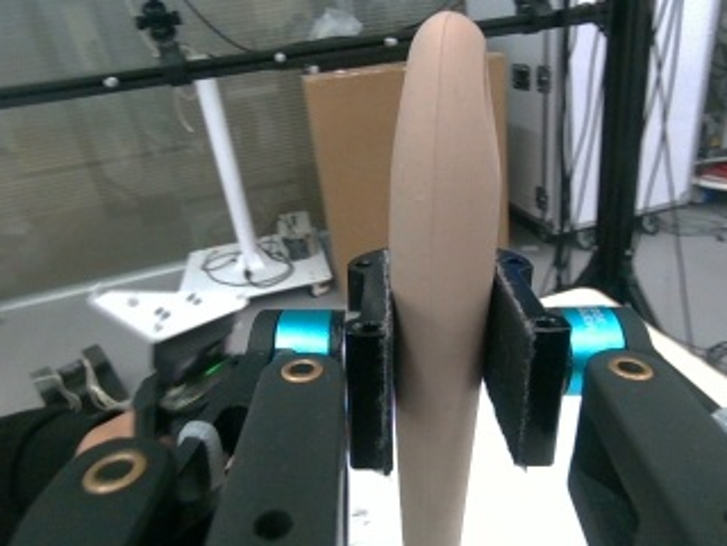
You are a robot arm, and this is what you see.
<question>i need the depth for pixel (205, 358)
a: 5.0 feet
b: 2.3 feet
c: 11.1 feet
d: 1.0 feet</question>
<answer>d</answer>
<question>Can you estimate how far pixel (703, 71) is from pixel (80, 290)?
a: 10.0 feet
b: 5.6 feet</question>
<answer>a</answer>
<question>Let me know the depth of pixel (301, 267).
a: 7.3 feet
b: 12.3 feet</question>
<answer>a</answer>
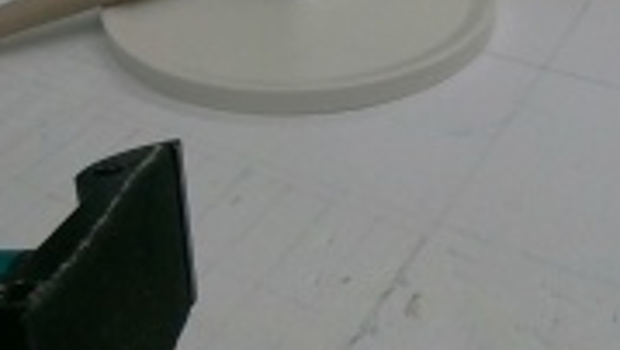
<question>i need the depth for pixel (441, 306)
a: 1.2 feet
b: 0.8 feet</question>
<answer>b</answer>
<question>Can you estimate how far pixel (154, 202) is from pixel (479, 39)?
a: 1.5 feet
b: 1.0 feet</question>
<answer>b</answer>
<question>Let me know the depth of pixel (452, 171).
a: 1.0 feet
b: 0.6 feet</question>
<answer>a</answer>
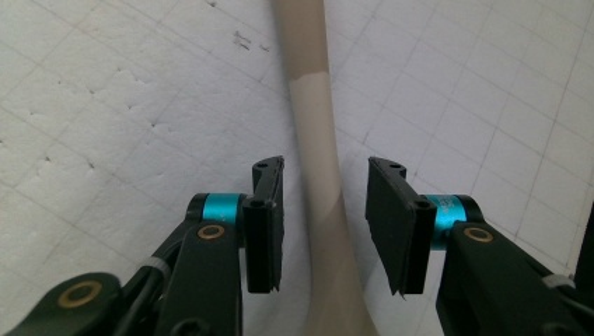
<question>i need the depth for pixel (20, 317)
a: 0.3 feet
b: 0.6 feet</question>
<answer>a</answer>
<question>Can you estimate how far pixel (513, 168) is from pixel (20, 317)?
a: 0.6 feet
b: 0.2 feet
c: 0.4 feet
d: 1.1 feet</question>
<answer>a</answer>
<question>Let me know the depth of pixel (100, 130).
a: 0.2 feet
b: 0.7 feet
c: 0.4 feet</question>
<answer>c</answer>
